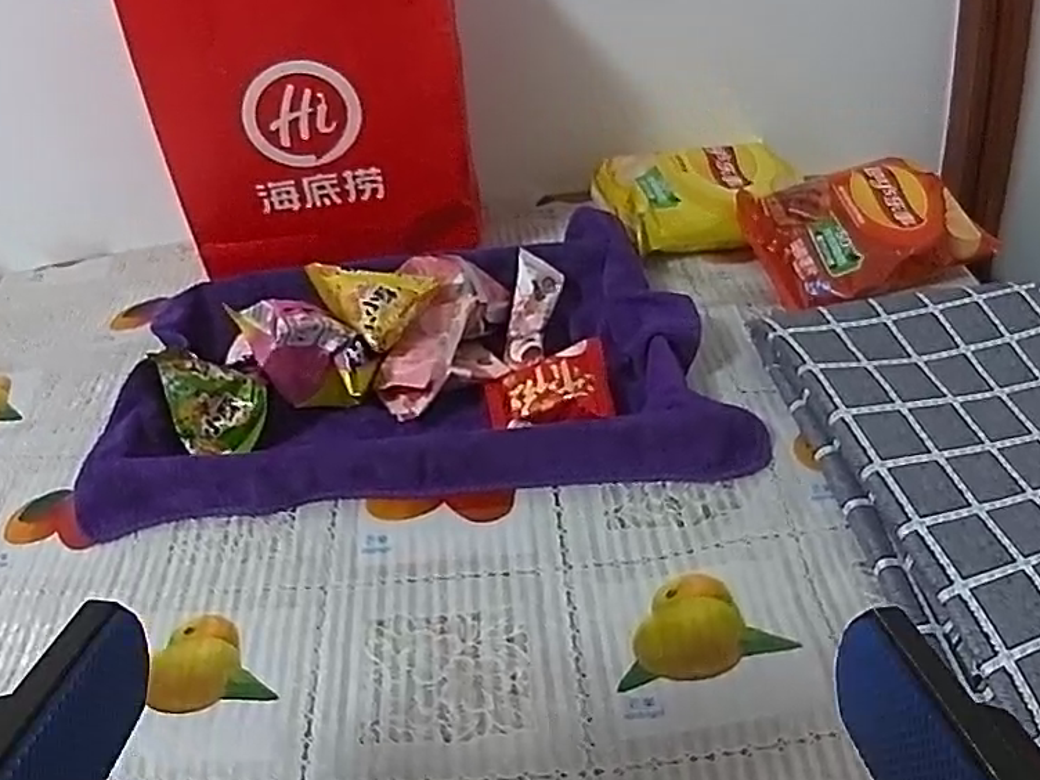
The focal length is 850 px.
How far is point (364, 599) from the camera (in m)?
0.414
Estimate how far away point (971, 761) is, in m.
0.074
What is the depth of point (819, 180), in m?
0.596
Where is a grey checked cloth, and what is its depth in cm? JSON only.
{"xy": [988, 436], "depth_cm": 41.9}
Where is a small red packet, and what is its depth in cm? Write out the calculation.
Pixel: (564, 386)
Opposite edges: (485, 400), (606, 376)
Apparent size = √((606 - 485)² + (400 - 376)²) = 123 px
True size ≈ 7.4 cm
Depth = focal length · true size / apparent size = 850 · 7.4 / 123 = 51.1 cm
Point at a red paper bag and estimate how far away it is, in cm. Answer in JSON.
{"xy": [296, 56], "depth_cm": 53.4}
